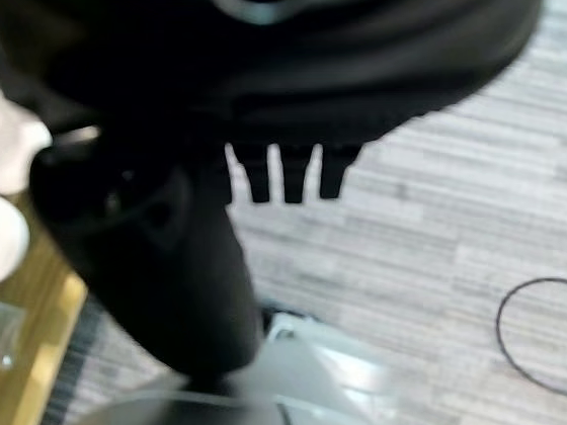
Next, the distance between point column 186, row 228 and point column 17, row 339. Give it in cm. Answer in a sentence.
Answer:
From point column 186, row 228 to point column 17, row 339 it is 57 centimeters.
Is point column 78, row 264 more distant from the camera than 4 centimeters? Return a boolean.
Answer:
True
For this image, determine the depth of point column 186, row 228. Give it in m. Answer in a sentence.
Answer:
The camera sees point column 186, row 228 at a depth of 0.07 meters.
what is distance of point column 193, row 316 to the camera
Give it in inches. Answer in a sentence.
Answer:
The camera is separated from point column 193, row 316 by 3 inches.
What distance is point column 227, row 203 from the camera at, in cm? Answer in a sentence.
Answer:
The range from the camera to point column 227, row 203 is 8 centimeters.
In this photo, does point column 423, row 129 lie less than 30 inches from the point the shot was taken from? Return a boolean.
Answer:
True
